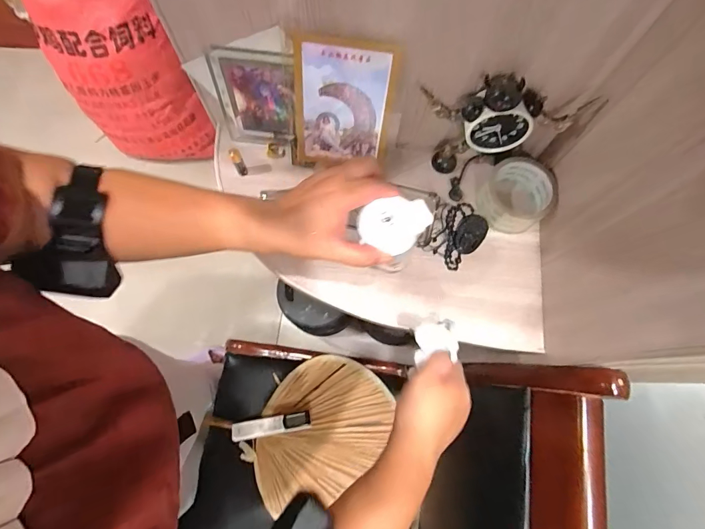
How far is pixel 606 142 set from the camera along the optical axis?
390 mm

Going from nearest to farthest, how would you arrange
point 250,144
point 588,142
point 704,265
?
point 704,265 → point 588,142 → point 250,144

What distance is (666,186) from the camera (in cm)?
30.4

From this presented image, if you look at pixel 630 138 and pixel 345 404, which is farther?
pixel 345 404

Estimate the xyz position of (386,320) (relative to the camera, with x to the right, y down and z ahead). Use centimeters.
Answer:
(4.2, 7.0, 46.6)

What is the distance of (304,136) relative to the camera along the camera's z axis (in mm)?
489

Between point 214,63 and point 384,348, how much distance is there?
88.3 cm

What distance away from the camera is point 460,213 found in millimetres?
513

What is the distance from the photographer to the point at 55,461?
0.21 m

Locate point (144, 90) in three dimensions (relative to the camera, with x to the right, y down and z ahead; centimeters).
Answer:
(-64.1, -53.8, 114.6)

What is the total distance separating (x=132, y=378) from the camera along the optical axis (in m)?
0.29

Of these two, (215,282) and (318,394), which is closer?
(318,394)

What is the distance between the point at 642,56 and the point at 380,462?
0.44m

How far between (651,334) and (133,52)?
1336 mm

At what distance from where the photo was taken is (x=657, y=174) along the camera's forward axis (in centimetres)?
31.4

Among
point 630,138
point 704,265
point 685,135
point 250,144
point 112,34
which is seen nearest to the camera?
point 704,265

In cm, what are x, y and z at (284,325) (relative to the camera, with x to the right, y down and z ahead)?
(-23.0, 20.5, 125.0)

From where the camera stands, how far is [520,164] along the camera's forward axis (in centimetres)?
49.9

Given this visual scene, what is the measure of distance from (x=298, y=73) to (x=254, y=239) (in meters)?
0.22

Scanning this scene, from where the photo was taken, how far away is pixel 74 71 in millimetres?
1105

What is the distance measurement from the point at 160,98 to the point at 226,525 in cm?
119.5

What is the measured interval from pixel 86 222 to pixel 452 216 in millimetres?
413

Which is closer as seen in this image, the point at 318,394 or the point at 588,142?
the point at 588,142
